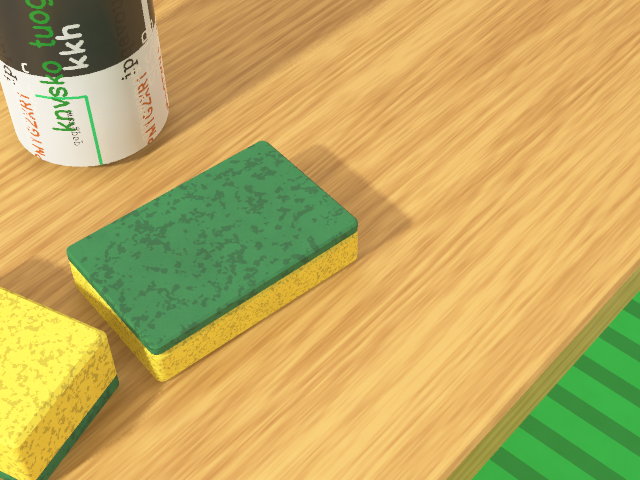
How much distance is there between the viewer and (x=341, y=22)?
1.892ft

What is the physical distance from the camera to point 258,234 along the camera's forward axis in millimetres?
443

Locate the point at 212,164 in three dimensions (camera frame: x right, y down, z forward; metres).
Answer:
(-0.050, -0.035, 0.505)

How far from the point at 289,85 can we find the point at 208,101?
4.2cm

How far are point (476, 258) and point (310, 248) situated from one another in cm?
7.6

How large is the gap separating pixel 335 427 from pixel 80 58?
18.6 cm

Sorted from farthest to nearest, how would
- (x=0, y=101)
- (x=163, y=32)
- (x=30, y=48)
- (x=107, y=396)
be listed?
(x=163, y=32) > (x=0, y=101) > (x=30, y=48) > (x=107, y=396)

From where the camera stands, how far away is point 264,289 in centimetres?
42.9

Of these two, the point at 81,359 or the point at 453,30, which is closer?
the point at 81,359

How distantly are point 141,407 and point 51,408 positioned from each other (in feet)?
0.148

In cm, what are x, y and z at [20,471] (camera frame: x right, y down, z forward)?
(-10.5, 8.1, 38.0)

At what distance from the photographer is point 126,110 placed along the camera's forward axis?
0.483 meters

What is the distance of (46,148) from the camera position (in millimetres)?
493

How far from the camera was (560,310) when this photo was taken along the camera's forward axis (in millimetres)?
445

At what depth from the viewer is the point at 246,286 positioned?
0.424 m

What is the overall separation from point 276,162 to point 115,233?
7.7 cm

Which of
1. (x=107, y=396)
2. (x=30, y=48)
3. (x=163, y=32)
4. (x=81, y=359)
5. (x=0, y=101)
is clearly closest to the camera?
(x=81, y=359)

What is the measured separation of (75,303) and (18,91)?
0.098m

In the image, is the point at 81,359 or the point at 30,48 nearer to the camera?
the point at 81,359

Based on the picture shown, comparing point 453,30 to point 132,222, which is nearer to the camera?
point 132,222

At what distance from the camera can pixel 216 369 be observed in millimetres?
428

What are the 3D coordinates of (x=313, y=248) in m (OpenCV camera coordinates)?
(-0.003, 0.003, 0.437)

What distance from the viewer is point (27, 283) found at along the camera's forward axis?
1.505 feet
